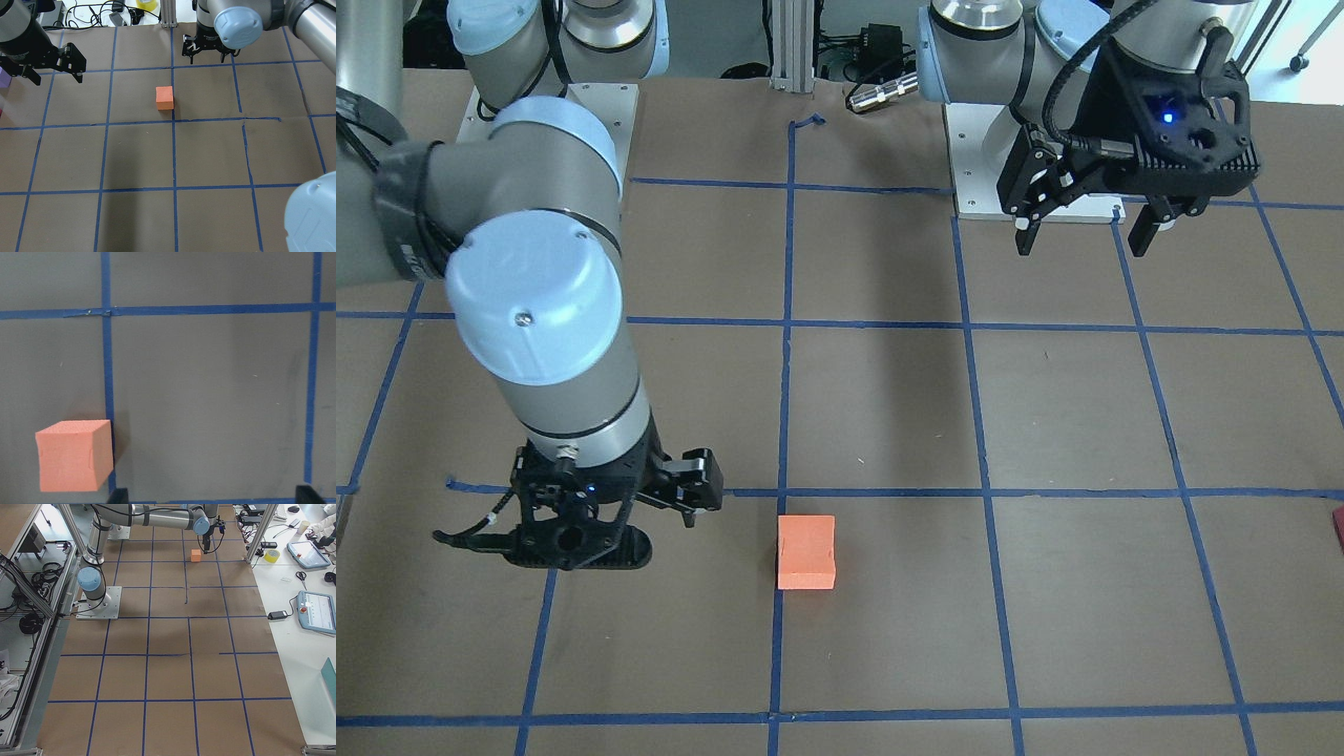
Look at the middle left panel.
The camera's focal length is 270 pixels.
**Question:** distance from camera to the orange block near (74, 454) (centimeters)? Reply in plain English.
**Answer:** Approximately 27.4 centimeters.

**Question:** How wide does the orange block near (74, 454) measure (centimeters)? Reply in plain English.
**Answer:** Something like 8.0 centimeters.

